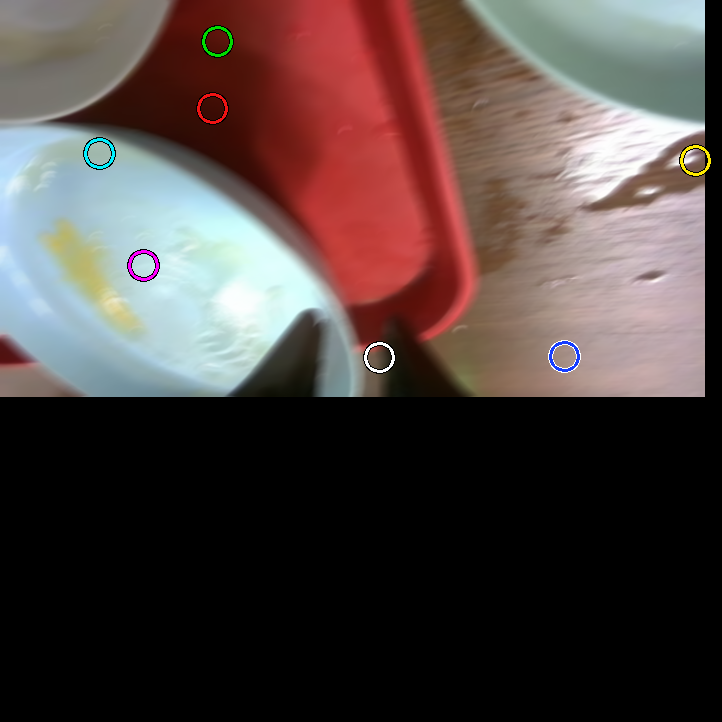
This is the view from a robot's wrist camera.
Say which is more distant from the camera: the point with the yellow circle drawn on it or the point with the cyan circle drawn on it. the point with the cyan circle drawn on it
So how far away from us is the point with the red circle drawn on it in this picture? approximately 11.7 cm
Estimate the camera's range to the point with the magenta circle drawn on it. approximately 15.7 cm
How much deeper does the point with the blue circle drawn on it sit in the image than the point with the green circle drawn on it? approximately 6.4 cm
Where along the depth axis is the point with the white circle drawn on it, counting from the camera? approximately 19.3 cm
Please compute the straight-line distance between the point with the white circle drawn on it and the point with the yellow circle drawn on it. approximately 15.7 cm
